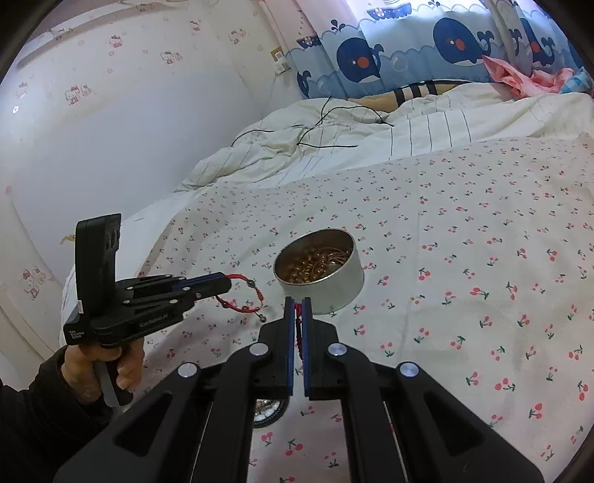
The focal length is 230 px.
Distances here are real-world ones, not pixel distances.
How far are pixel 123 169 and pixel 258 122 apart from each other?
61.4cm

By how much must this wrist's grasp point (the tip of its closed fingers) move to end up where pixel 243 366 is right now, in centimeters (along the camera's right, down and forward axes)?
(-1.9, 0.3, -6.1)

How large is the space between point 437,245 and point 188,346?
1.156 feet

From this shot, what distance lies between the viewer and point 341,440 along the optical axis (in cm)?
12.3

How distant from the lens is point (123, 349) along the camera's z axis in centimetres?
15.3

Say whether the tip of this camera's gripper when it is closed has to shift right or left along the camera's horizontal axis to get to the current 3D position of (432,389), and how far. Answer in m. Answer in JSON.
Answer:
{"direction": "right", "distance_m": 0.042}

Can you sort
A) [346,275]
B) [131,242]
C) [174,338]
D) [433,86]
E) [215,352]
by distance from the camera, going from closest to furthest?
1. [346,275]
2. [215,352]
3. [174,338]
4. [131,242]
5. [433,86]

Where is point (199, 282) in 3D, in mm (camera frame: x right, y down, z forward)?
(-97, 32, 210)

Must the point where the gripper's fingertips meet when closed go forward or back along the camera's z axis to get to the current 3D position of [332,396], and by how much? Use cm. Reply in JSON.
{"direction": "back", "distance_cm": 6.4}

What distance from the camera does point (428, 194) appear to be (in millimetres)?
306

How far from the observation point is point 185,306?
174 millimetres

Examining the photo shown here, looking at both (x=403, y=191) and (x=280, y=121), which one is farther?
(x=280, y=121)

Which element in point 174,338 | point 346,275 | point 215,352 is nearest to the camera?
point 346,275

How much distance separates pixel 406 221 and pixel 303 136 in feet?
2.181

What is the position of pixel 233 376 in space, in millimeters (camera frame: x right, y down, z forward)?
(-21, 41, 64)

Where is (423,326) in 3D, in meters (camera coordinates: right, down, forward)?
(0.106, 0.064, 0.164)

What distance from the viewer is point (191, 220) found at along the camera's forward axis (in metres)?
0.531

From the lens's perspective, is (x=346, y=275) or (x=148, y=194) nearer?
(x=346, y=275)

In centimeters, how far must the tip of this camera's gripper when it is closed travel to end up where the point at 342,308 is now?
11.9

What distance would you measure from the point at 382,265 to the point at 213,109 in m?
1.101

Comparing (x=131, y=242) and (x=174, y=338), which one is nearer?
(x=174, y=338)

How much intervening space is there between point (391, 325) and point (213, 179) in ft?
2.579

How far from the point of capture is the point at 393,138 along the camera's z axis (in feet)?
1.715

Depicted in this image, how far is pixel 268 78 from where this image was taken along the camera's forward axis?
3.205ft

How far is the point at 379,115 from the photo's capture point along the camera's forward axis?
75.1 cm

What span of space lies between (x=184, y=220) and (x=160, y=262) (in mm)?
130

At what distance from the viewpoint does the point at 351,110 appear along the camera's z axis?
31.70 inches
